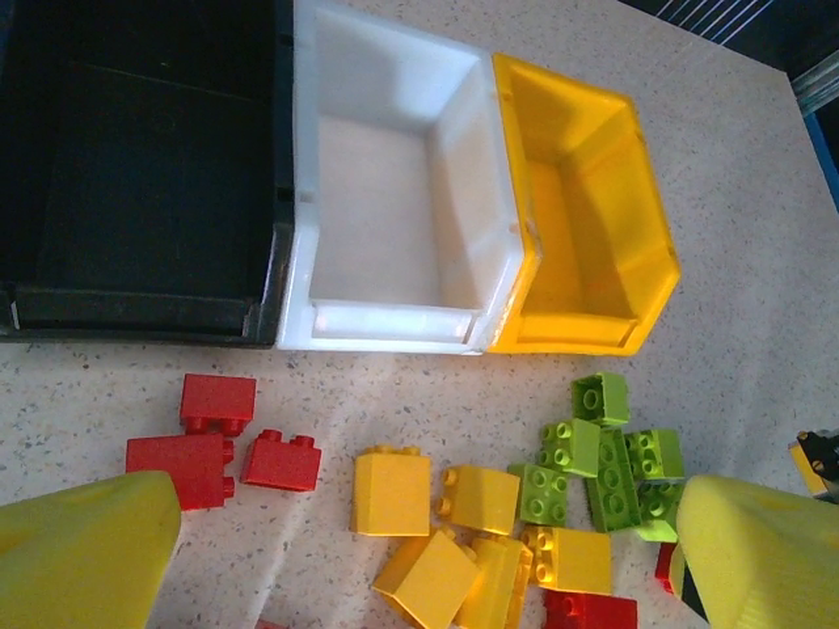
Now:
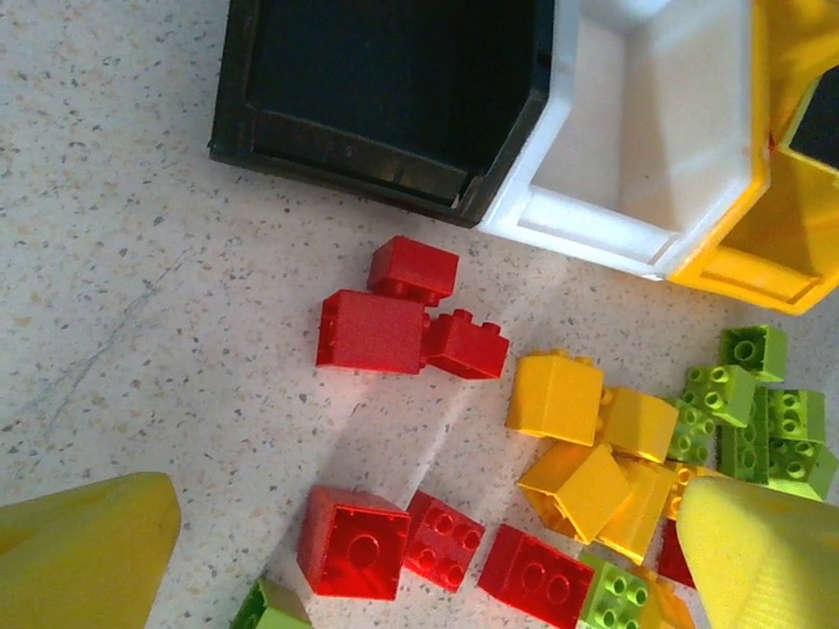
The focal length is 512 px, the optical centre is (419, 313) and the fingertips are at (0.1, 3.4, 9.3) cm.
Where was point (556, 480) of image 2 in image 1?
[398, 578]
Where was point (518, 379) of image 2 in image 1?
[355, 480]
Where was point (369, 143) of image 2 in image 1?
[138, 296]
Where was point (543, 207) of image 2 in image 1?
[334, 316]
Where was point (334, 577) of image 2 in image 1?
out of view
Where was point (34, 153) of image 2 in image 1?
out of view
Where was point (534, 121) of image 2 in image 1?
[288, 248]
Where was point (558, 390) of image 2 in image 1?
[380, 488]
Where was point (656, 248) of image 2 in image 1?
[463, 328]
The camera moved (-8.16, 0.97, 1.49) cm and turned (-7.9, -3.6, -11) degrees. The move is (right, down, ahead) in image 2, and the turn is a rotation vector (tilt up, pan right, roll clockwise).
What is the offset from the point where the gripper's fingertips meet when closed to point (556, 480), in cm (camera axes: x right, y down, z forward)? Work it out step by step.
In image 1: (398, 578)
Lens distortion: small
With the camera's turn undone = (398, 578) rotated by (7.9, 3.6, 11) degrees = (390, 488)
Disparity in x = 390 - 556 = -166 px
Pixels from centre = 390 - 419 = -29 px
Depth = (focal length * move right - pixels from centre * move ahead) / disparity = (512 * (-8.16) - (-29) * 1.49) / (-166) = (-4177.92 - (-43.21)) / (-166) = -4134.71 / (-166) = 24.9 cm
Right of the camera = (x - centre x) * depth / focal length = (556 - 419) * 24.9 / 512 = 6.7 cm
Down from the camera = (y - centre y) * depth / focal length = (480 - 313) * 24.9 / 512 = 8.1 cm
From the fingertips = (right, down, depth) - fingertips = (6.7, 8.1, 24.9) - (0.1, 3.4, 9.3) = (6.6, 4.7, 15.6) cm
Is that point where the fingertips would close? no
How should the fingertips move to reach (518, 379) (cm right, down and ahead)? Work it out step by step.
In image 1: (355, 480)
Lens distortion: small
With the camera's turn undone = (355, 480) rotated by (7.9, 3.6, 11) degrees = (366, 393)
Disparity in x = 366 - 518 = -152 px
Pixels from centre = 366 - 419 = -53 px
Depth = (focal length * move right - pixels from centre * move ahead) / disparity = (512 * (-8.16) - (-53) * 1.49) / (-152) = (-4177.92 - (-78.97)) / (-152) = -4098.95 / (-152) = 27.0 cm
Right of the camera = (x - centre x) * depth / focal length = (518 - 419) * 27.0 / 512 = 5.2 cm
Down from the camera = (y - centre y) * depth / focal length = (379 - 313) * 27.0 / 512 = 3.5 cm
From the fingertips = (right, down, depth) - fingertips = (5.2, 3.5, 27.0) - (0.1, 3.4, 9.3) = (5.1, 0.1, 17.7) cm
Is that point where the fingertips would close? no
